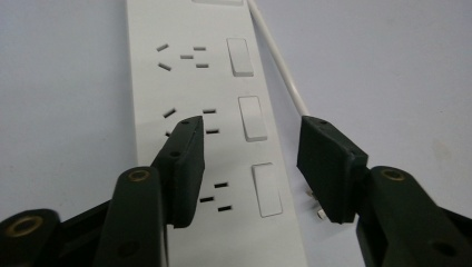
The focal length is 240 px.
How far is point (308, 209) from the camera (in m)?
0.17
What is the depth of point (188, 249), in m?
0.12
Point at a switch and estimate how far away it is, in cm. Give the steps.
Location: (263, 170)
Edge pixels: (262, 165), (271, 215)
Apparent size = sqrt((271 - 262)**2 + (215 - 165)**2) = 51 px
Real size ~ 2.9 cm
Depth = focal length * real size / apparent size = 240 * 2.9 / 51 = 13.6 cm
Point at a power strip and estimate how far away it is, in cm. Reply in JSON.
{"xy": [197, 71], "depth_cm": 15.1}
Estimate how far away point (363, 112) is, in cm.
21.1
